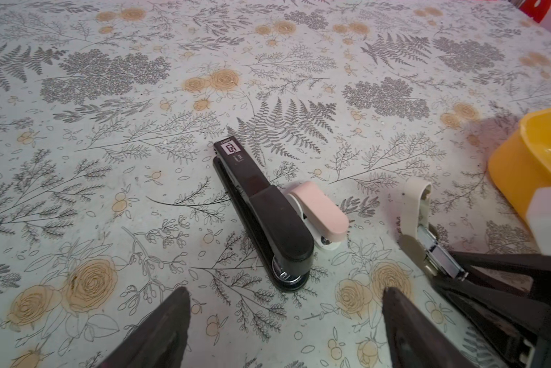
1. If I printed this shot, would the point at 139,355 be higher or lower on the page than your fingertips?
lower
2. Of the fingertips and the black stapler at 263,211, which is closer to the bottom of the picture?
the fingertips
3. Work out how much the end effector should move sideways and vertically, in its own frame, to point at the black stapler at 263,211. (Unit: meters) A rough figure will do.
left 0.02, down 0.03
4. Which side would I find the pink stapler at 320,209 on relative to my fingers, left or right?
right
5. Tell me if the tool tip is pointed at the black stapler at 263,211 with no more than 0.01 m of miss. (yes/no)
no
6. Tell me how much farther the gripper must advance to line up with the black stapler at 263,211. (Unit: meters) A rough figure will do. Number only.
0.09
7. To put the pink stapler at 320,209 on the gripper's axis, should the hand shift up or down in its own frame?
down
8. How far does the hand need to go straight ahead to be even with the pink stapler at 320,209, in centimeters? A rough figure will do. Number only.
12
